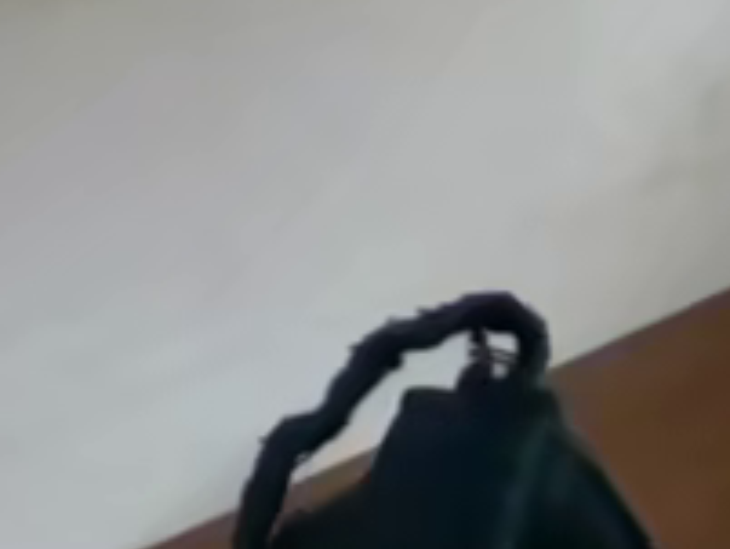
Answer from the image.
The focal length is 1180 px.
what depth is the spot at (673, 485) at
~0.722 m.
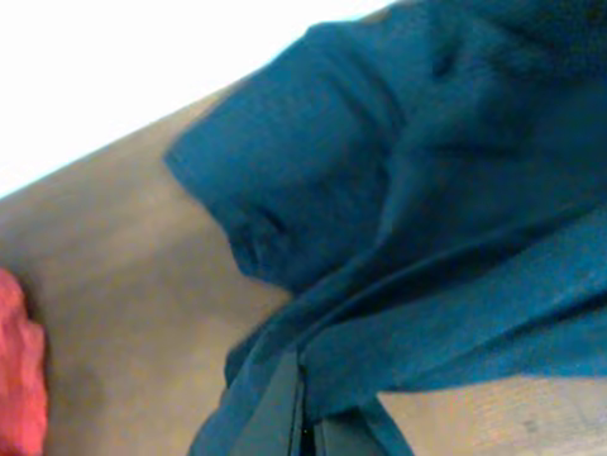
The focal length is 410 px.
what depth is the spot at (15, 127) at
~0.399 m.
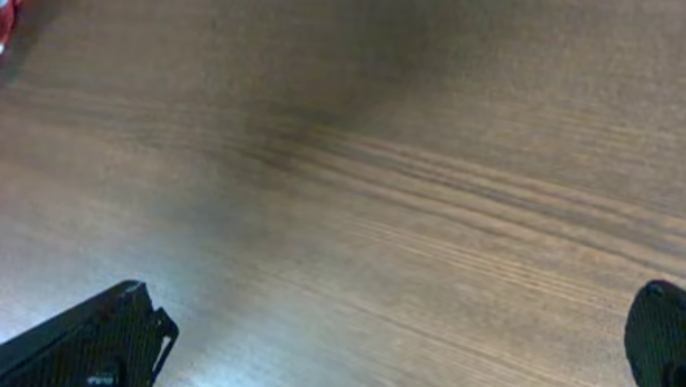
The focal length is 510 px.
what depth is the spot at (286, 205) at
~0.352 m.
